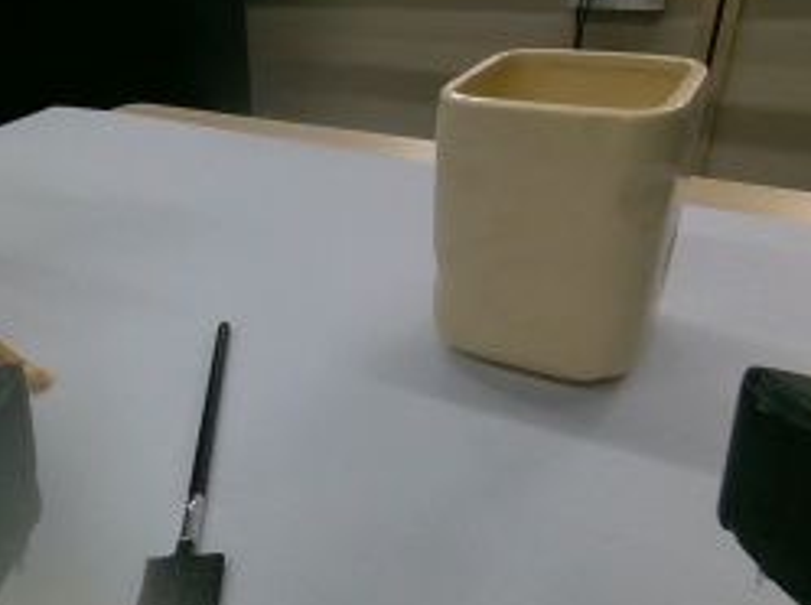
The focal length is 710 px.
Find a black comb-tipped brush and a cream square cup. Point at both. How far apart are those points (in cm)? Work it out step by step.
Black comb-tipped brush: pixel (193, 483), depth ≈ 25.0 cm
Cream square cup: pixel (561, 209), depth ≈ 24.0 cm
Difference across the image ≈ 15.8 cm
Depth difference = 25.0 − 24.0 = 1.0 cm
Total distance = √(difference across the image² + depth difference²) = √(15.8² + 1.0²) = 15.8 cm
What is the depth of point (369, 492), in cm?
24.3
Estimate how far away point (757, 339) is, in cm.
29.8
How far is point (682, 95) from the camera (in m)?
0.230
